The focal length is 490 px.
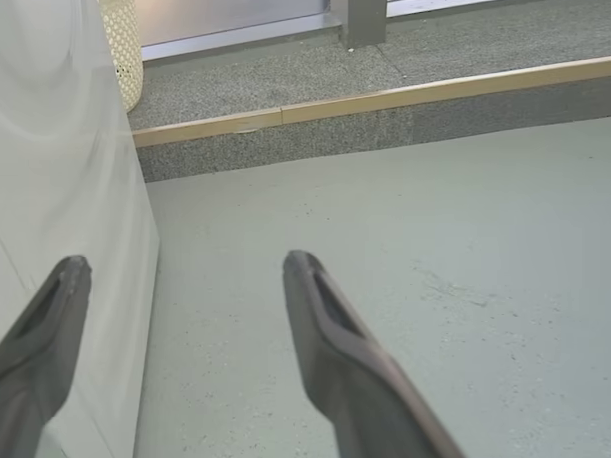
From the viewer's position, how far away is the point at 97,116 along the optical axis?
505 millimetres

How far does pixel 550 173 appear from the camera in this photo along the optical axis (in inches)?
37.16

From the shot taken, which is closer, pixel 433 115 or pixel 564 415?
pixel 564 415

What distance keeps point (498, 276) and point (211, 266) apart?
1.334ft

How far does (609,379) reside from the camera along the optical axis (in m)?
0.631

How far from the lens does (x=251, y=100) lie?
946 mm

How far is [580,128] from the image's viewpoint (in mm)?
1050

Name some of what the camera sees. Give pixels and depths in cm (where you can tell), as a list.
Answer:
- woven cream bin (120,30)
- wooden strip (448,87): 96.7 cm

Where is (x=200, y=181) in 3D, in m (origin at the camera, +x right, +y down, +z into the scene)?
(-0.208, -0.093, 0.955)

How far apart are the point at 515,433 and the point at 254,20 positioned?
93.4 centimetres

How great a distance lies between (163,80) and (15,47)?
2.449 ft

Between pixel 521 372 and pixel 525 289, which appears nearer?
pixel 521 372

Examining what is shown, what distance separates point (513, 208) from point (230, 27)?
0.697 metres

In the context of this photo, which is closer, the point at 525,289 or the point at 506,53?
the point at 525,289

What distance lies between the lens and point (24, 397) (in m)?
0.069

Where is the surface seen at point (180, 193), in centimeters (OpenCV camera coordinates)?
(-24.1, -6.7, 92.2)

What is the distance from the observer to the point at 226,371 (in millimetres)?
626

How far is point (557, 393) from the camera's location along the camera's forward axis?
0.615 m
